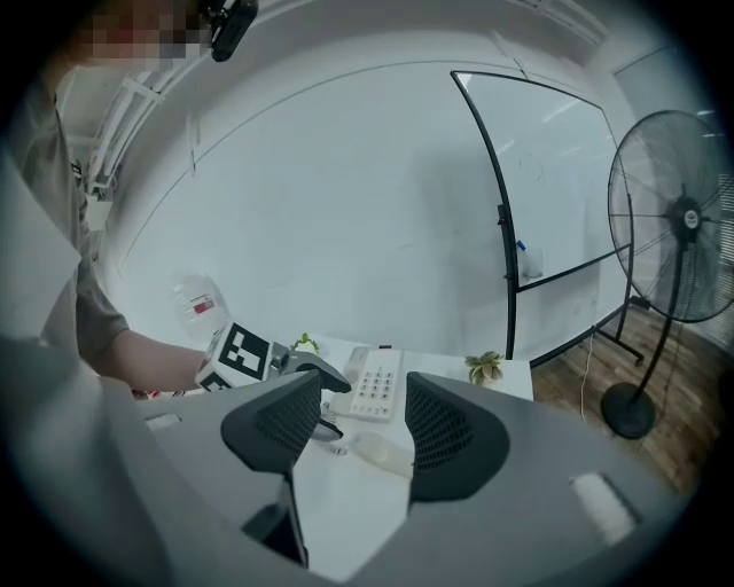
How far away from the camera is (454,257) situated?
31.44 inches

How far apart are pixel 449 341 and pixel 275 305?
3.413ft

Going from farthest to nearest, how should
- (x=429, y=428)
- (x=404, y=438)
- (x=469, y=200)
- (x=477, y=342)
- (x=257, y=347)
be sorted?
(x=477, y=342) → (x=469, y=200) → (x=404, y=438) → (x=257, y=347) → (x=429, y=428)

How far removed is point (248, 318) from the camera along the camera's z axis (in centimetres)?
103.4

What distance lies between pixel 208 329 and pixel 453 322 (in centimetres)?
154.8

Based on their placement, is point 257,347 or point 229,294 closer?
point 257,347

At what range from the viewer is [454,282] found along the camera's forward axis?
83.1 centimetres

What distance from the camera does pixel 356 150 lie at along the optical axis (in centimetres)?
71.3

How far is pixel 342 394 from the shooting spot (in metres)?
0.391

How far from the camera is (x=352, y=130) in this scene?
0.683 meters

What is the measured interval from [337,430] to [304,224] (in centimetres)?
87.4

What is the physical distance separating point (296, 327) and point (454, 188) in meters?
1.146

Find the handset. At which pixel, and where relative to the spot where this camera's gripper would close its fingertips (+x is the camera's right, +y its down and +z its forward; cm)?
(379,451), offset (3.3, 25.0, 14.8)

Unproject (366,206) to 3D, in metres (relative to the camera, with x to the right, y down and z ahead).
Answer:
(0.006, -0.394, 0.784)

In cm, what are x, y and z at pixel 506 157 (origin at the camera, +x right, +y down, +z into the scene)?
(47.7, -44.6, 40.2)

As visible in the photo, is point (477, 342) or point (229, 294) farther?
point (229, 294)

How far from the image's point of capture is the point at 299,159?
74.7 centimetres

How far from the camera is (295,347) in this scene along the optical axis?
637mm
